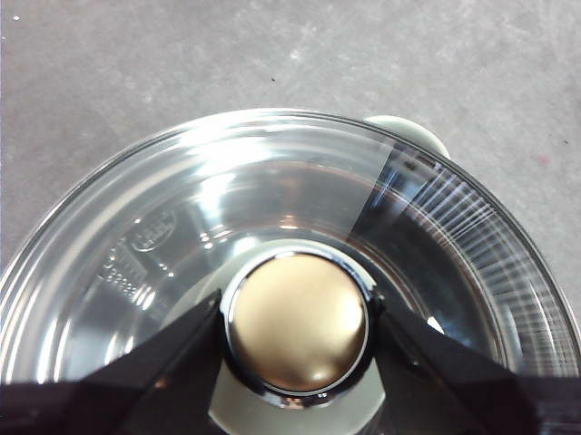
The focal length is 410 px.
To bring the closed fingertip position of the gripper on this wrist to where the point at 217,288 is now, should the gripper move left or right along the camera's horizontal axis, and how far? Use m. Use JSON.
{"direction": "left", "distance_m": 0.027}

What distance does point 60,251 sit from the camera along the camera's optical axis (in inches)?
7.35

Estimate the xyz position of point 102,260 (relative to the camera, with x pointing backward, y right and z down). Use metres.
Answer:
(-0.199, -0.094, 0.020)

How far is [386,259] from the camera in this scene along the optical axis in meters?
0.23

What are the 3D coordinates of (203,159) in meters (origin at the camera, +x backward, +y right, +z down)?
(-0.208, -0.047, -0.030)

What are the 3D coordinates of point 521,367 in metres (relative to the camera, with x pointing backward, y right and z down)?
(-0.189, 0.102, 0.068)

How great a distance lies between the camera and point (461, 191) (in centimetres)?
20.5

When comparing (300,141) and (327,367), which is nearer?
(327,367)

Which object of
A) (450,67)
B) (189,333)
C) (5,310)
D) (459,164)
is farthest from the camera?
(450,67)

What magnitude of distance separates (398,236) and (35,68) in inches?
15.48

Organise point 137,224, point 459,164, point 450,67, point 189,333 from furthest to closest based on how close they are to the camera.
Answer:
point 450,67 > point 459,164 > point 137,224 > point 189,333

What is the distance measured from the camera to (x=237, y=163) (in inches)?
8.42

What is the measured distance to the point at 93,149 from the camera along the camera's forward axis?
371 mm

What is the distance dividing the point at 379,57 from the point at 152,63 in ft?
0.77

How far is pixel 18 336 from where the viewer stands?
0.17 m

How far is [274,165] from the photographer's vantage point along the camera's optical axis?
0.22 metres

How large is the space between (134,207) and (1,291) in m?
0.07

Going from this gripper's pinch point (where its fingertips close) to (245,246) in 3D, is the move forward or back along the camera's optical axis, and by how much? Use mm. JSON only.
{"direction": "forward", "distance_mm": 100}

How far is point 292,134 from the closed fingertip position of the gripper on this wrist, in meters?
0.11

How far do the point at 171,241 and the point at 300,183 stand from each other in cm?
7.5

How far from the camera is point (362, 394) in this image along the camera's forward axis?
0.445 feet

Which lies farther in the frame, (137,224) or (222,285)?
(137,224)

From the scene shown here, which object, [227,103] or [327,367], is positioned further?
[227,103]

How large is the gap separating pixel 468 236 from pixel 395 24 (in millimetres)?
346

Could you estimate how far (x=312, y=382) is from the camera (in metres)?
0.10

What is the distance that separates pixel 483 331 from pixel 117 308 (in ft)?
0.60

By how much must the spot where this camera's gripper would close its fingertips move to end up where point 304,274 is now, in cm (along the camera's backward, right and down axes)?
(1.9, 0.2, -1.1)
